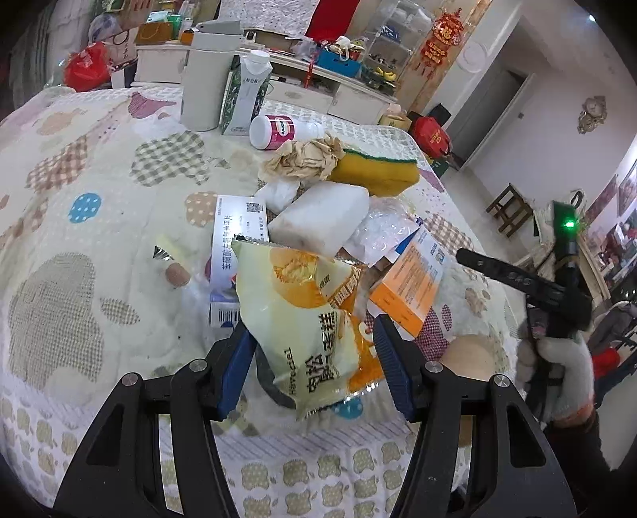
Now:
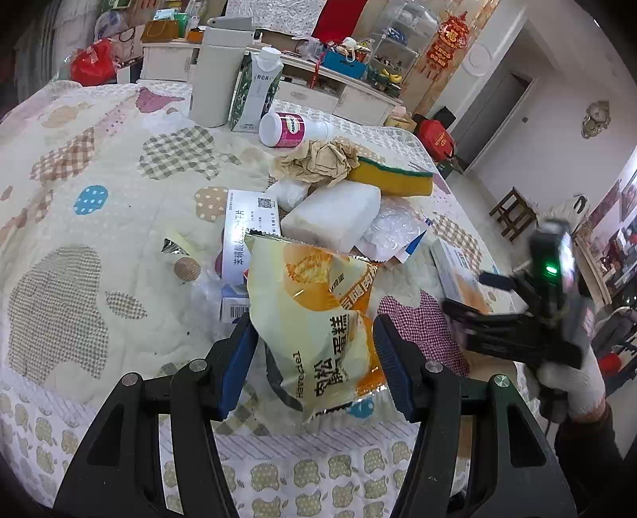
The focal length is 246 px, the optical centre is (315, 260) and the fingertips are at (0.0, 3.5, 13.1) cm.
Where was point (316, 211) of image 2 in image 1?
[302, 214]
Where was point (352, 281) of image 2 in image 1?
[337, 282]
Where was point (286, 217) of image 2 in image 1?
[273, 221]
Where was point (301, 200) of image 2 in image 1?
[290, 202]
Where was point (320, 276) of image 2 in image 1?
[307, 275]
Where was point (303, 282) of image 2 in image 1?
[291, 282]
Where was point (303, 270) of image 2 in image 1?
[291, 271]
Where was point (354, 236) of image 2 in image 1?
[340, 238]
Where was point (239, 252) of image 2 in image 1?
[227, 257]
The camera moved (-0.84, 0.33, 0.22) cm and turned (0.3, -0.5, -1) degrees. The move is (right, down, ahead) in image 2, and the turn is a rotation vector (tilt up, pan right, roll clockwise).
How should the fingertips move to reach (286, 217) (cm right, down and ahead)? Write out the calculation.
In image 1: (273, 221)
Lens distortion: small
With the camera's turn undone = (273, 221) rotated by (-0.3, 0.5, 1) degrees = (276, 222)
Shift in x = 276 − 286 = -10 px
Pixels from centre = 276 − 315 = -39 px
Depth = (focal length × move right − pixels from centre × move ahead) / shift = (246 × (-0.84) − (-39) × 0.22) / (-10) = (-206.64 − (-8.58)) / (-10) = -198.06 / (-10) = 19.8 cm
Right of the camera = (x − centre x) × depth / focal length = (286 − 315) × 19.8 / 246 = -2.3 cm
Down from the camera = (y − centre y) × depth / focal length = (217 − 260) × 19.8 / 246 = -3.5 cm
Offset = (right, down, depth) − fingertips = (-2.3, -3.5, 19.8) − (0.0, 3.5, 13.1) = (-2.3, -7.0, 6.7) cm
If I closed now, would that point be between the fingertips? no
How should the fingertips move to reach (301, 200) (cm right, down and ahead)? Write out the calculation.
In image 1: (290, 202)
Lens distortion: small
With the camera's turn undone = (290, 202) rotated by (-0.3, 0.5, 1) degrees = (293, 203)
Shift in x = 293 − 301 = -8 px, too small to triangulate
Depth by eye ≈ 22.8 cm
Right of the camera = (x − centre x) × depth / focal length = (301 − 315) × 22.8 / 246 = -1.3 cm
Down from the camera = (y − centre y) × depth / focal length = (200 − 260) × 22.8 / 246 = -5.6 cm
Offset = (right, down, depth) − fingertips = (-1.3, -5.6, 22.8) − (0.0, 3.5, 13.1) = (-1.3, -9.1, 9.7) cm
If I closed now, would that point be between the fingertips? no
